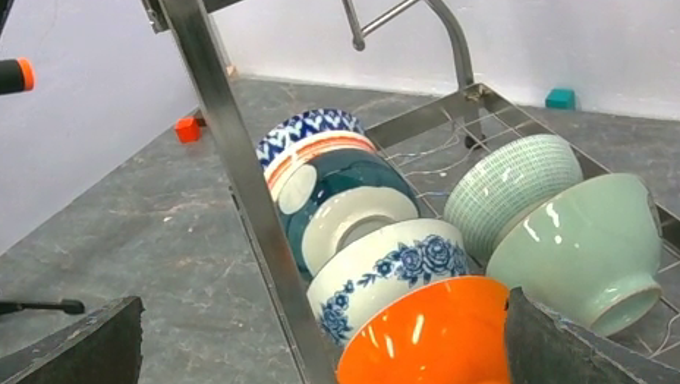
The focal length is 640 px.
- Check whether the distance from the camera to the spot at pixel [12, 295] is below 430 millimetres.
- No.
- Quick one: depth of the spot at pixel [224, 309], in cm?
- 58.9 centimetres from the camera.
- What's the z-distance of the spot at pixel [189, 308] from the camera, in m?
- 0.602 metres or so.
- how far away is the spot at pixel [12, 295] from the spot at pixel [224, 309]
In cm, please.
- Looks like 28.2 centimetres.
